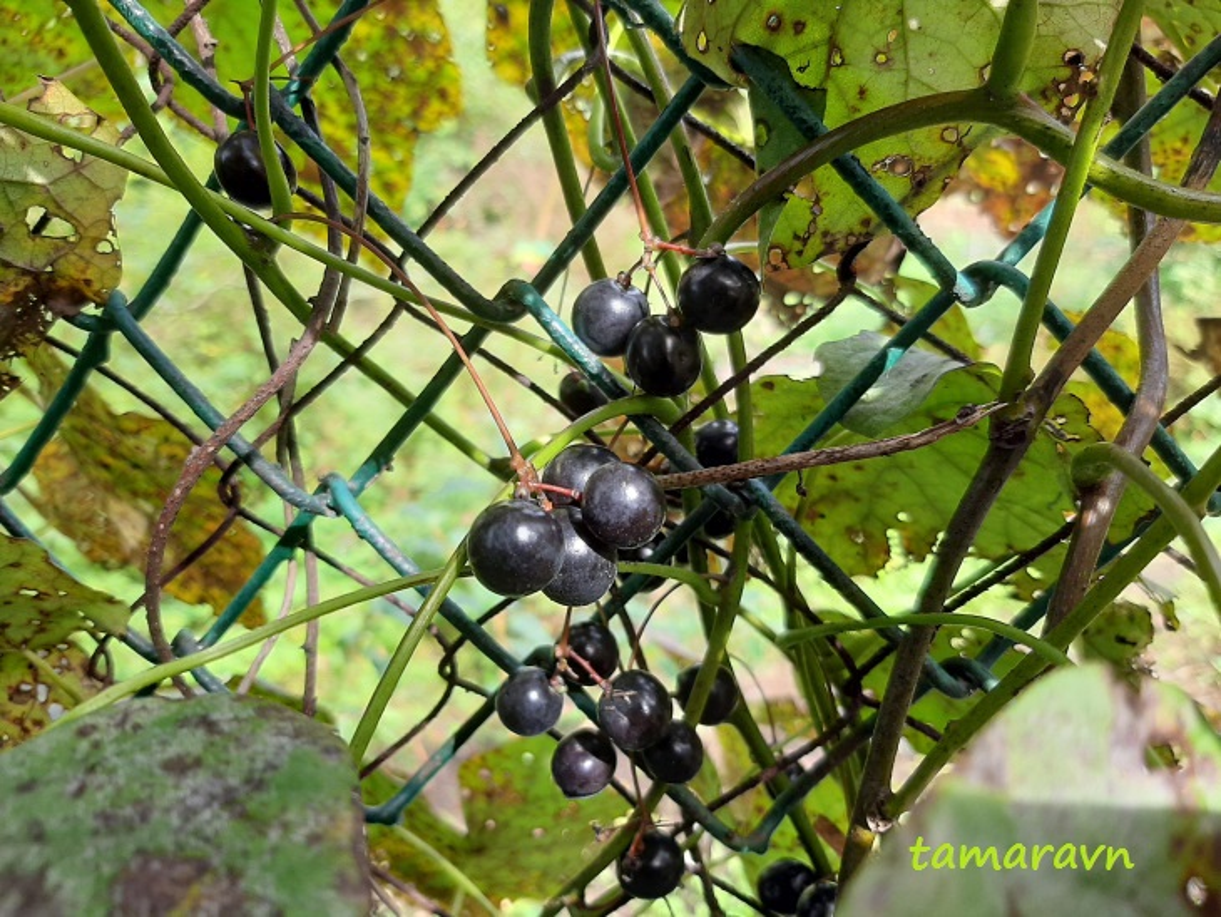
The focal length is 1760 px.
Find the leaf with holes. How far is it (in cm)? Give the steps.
Position in the image: (920, 476)
Endpoints: (756, 449), (1071, 482)
Apparent span = √((1071 - 756)² + (482 - 449)²) = 317 px
Actual span ≈ 5.3 cm
Distance = focal length × actual span / apparent span = 1760 × 5.3 / 317 = 29.4 cm
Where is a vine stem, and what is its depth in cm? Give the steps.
Position in the image: (240, 645)
Endpoints: (52, 725), (440, 571)
Apparent span = √((440 - 52)² + (725 - 571)²) = 417 px
Actual span ≈ 5.1 cm
Distance = focal length × actual span / apparent span = 1760 × 5.1 / 417 = 21.5 cm
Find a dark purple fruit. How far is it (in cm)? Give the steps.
Position in the image: (515, 548)
Endpoints: (467, 543), (562, 553)
Apparent span = √((562 - 467)² + (553 - 543)²) = 96 px
Actual span ≈ 1.1 cm
Distance = focal length × actual span / apparent span = 1760 × 1.1 / 96 = 20.2 cm
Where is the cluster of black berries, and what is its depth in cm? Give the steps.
Position in the image: (619, 732)
Endpoints: (569, 631), (683, 872)
Apparent span = √((683 - 569)² + (872 - 631)²) = 267 px
Actual span ≈ 3.9 cm
Distance = focal length × actual span / apparent span = 1760 × 3.9 / 267 = 25.7 cm
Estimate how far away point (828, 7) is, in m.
0.23
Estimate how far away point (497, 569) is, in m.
0.20
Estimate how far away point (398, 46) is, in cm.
32.5
